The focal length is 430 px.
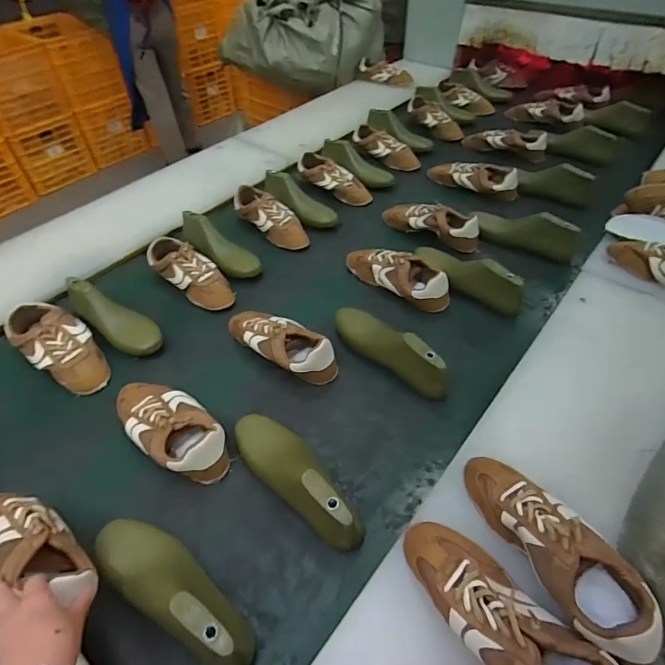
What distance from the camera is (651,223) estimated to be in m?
0.95

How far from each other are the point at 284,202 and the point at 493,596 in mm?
940

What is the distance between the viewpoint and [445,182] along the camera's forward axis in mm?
1240

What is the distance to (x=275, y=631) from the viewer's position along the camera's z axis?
0.54 metres

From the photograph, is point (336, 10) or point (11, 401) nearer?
point (11, 401)

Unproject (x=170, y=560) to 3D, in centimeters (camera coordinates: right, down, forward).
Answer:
(-21.2, 29.9, 56.6)

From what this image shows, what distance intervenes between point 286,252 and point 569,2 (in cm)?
133.2

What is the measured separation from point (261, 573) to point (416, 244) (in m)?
0.79

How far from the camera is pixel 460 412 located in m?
0.71

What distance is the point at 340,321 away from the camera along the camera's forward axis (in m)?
0.83

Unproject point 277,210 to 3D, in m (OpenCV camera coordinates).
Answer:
(-0.135, -0.301, 1.072)

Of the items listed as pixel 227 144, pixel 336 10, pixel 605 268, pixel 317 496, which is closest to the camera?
pixel 317 496

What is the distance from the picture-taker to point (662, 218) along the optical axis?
95.4cm

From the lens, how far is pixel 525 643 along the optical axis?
16.57 inches

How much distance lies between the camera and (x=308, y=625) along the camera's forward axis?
53.5 cm

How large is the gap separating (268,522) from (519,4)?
1856 mm

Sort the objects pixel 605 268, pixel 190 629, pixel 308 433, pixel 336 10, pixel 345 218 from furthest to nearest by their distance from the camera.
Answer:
pixel 336 10 > pixel 345 218 > pixel 605 268 > pixel 308 433 > pixel 190 629

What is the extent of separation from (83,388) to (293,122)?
1.13m

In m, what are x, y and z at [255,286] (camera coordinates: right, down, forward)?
(-0.177, -0.105, 0.993)

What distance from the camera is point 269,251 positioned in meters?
1.06

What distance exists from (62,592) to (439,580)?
15.91 inches

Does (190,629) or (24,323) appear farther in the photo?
(24,323)

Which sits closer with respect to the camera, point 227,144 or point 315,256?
point 315,256
